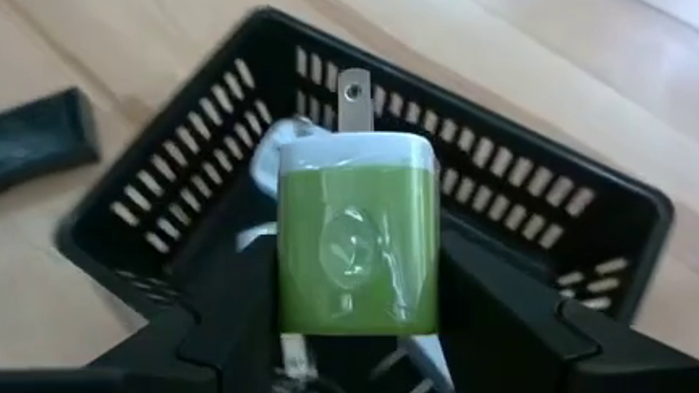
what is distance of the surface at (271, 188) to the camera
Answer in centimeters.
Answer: 18.4 cm
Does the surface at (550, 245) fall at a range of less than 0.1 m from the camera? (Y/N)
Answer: N
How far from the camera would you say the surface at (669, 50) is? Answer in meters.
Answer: 0.249 m
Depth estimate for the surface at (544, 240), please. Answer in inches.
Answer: 7.8 in
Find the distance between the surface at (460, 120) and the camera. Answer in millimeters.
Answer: 175 mm
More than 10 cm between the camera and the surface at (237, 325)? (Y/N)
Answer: N
